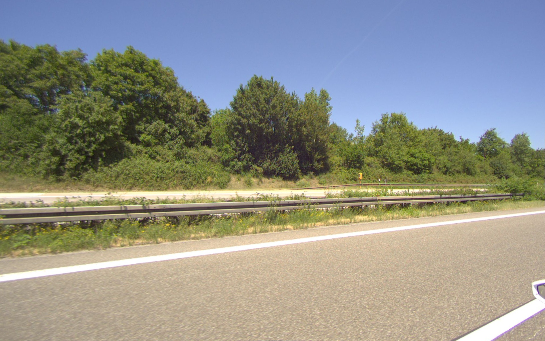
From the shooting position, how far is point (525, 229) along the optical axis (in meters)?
8.08

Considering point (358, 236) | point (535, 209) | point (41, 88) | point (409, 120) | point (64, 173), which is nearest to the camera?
point (358, 236)

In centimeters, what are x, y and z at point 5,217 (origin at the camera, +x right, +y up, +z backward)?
(-537, -86, -557)

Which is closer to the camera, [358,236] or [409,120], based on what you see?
[358,236]

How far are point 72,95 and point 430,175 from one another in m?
54.7

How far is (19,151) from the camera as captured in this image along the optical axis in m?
23.4

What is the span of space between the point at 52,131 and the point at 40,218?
2306cm

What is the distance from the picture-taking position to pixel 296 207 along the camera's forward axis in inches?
358

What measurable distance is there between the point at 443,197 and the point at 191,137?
31.5 m

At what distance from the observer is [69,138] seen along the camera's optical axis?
24.5 m

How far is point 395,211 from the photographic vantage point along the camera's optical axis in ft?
35.3

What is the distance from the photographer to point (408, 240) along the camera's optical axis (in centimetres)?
632

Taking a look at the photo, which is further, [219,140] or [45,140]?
[219,140]

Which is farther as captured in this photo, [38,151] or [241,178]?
[241,178]

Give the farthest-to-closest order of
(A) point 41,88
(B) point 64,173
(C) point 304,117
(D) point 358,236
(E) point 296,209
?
1. (C) point 304,117
2. (A) point 41,88
3. (B) point 64,173
4. (E) point 296,209
5. (D) point 358,236

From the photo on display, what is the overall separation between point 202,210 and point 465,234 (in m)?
6.95

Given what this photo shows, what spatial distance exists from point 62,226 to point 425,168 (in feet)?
183

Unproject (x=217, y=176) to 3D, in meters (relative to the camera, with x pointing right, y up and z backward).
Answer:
(-6.27, -0.44, -30.41)

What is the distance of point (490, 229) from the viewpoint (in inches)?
312

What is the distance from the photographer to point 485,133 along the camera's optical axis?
73.1 m

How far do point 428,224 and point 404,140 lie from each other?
147 feet

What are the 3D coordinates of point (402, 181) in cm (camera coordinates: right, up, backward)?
(2135, -135, -4662)

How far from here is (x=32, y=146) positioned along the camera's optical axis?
78.0 ft
